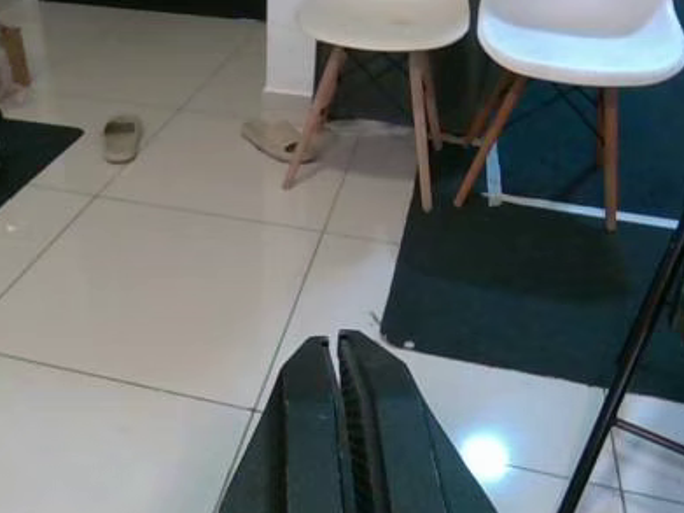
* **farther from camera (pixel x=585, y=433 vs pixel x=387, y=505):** pixel x=585, y=433
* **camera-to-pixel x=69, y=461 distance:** 38 inches
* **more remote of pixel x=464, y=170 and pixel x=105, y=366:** pixel x=464, y=170
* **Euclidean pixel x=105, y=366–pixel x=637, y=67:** 45 inches
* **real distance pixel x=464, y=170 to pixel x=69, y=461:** 46 inches
